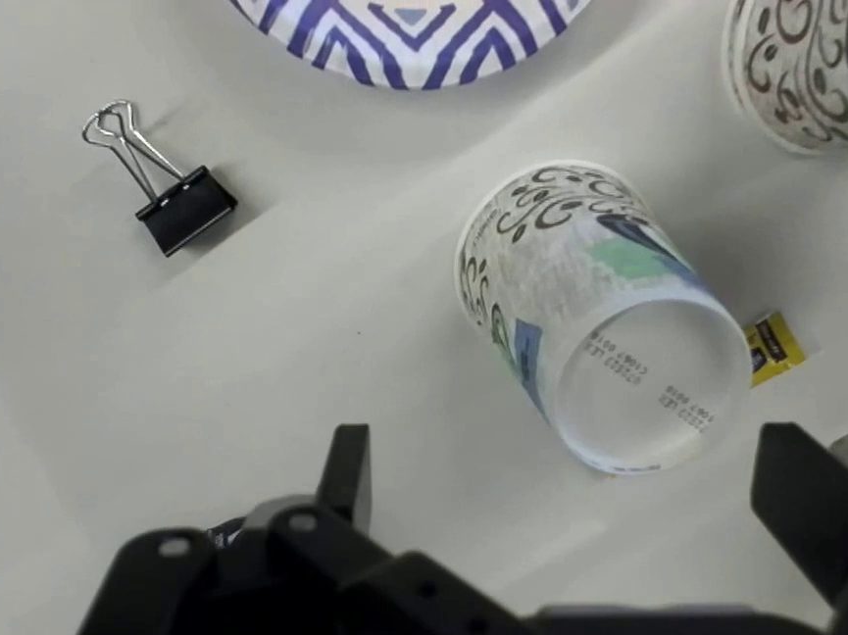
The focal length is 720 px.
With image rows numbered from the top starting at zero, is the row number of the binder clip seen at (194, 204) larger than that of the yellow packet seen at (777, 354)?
No
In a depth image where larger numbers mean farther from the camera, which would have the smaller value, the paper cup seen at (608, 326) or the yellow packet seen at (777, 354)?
The paper cup
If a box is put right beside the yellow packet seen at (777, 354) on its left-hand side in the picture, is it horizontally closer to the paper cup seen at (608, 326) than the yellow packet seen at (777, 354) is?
Yes
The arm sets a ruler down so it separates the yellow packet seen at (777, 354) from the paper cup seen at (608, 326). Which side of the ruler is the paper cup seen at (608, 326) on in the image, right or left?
Left
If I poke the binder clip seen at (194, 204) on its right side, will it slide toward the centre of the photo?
No
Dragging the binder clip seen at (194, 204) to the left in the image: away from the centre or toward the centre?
Away from the centre
